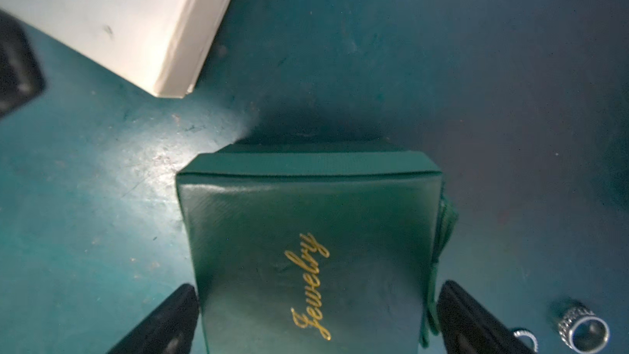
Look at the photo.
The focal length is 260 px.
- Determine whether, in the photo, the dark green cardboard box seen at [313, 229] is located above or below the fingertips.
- above
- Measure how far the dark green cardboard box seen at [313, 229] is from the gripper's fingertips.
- 34mm
